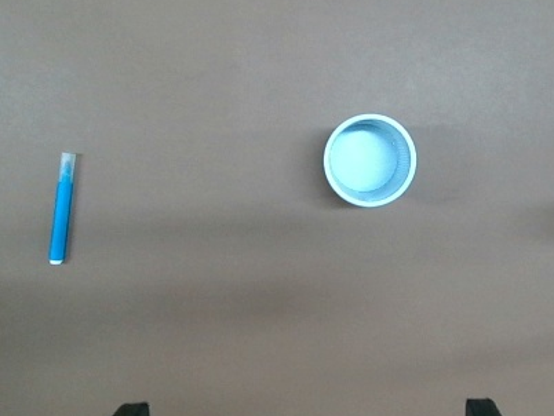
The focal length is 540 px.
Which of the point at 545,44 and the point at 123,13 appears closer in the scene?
the point at 545,44

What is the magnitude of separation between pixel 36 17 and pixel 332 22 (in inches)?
13.05

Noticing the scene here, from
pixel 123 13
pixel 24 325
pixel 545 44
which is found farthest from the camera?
pixel 24 325

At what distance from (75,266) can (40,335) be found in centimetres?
9.9

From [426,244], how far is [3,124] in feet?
1.664

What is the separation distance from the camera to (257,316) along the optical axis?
64.4 cm

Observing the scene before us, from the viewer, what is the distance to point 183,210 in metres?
0.639

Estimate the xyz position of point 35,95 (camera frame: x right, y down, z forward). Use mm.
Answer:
(-273, -128, 645)

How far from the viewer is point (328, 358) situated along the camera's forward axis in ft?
2.099

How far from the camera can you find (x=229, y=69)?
2.010ft

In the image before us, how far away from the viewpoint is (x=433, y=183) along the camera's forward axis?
0.598 meters

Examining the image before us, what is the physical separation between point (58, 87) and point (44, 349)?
0.314 meters

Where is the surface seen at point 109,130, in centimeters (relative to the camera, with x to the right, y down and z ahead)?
(-18.9, -8.9, 63.9)

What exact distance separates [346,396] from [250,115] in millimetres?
355

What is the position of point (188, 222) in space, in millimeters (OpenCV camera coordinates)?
(-102, 17, 641)

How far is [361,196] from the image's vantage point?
21.98 inches

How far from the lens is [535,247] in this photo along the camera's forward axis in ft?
1.937

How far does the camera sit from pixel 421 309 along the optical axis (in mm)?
617

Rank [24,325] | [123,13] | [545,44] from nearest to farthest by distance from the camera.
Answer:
[545,44] < [123,13] < [24,325]

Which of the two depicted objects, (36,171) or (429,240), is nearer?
(429,240)

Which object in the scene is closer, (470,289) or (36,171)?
(470,289)

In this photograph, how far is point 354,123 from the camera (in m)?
0.541

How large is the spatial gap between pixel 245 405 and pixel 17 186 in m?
0.375
